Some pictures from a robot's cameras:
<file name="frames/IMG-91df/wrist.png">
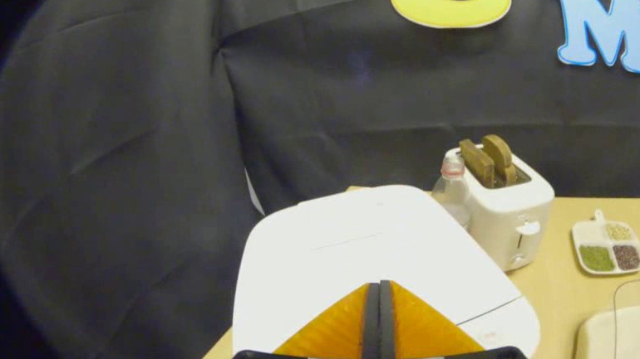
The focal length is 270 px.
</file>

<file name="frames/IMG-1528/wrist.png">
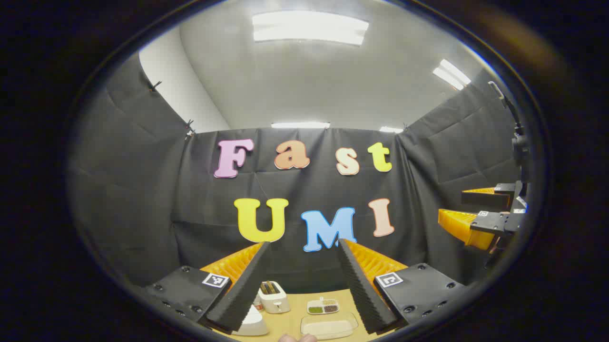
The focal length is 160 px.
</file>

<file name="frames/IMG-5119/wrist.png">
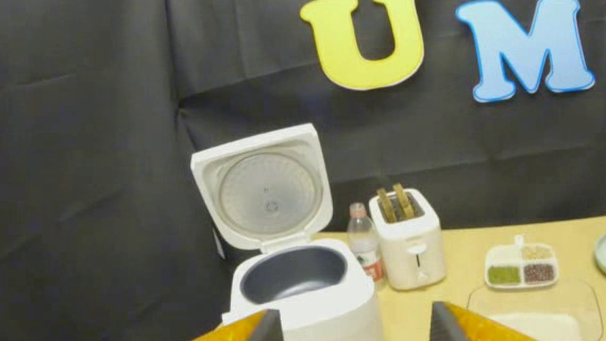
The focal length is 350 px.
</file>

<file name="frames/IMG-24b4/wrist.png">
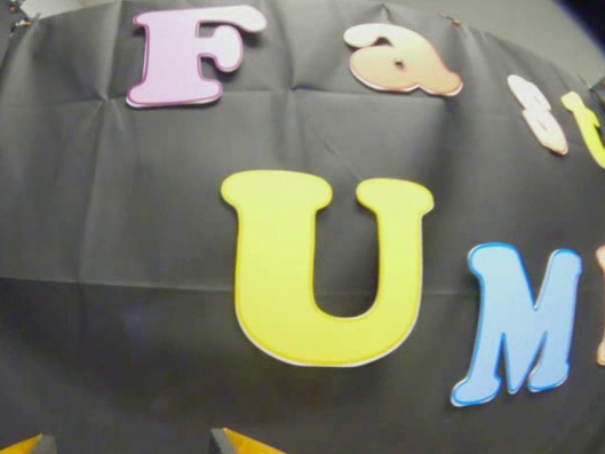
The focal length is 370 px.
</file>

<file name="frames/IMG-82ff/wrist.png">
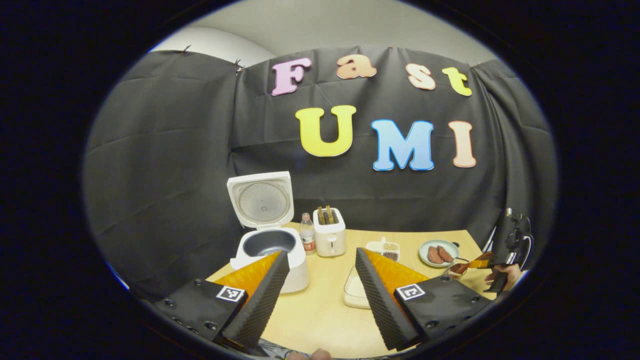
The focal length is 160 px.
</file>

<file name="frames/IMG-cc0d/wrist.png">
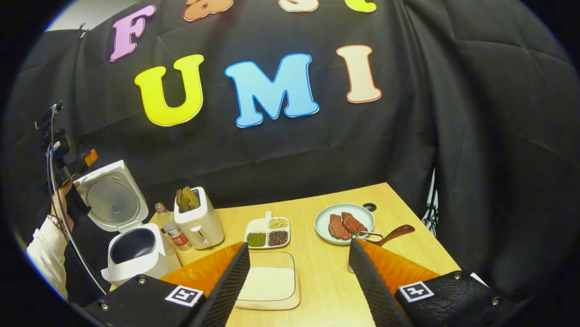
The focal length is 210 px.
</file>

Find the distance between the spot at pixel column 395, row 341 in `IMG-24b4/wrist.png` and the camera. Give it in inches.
Around 22.1 inches.
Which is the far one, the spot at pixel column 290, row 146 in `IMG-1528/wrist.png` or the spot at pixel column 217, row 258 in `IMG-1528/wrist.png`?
The spot at pixel column 290, row 146 in `IMG-1528/wrist.png`.
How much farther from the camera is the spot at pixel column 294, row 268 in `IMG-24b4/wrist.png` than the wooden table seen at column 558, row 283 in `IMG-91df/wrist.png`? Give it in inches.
11.4 inches.
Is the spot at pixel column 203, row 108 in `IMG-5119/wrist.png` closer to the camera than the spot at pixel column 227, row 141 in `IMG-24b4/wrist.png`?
No.
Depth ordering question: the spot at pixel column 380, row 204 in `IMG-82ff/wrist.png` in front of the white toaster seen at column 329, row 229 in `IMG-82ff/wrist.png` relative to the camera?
No.
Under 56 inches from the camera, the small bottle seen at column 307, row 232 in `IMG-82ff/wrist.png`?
Yes.
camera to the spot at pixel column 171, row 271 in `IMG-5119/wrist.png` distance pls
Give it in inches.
Around 40.2 inches.
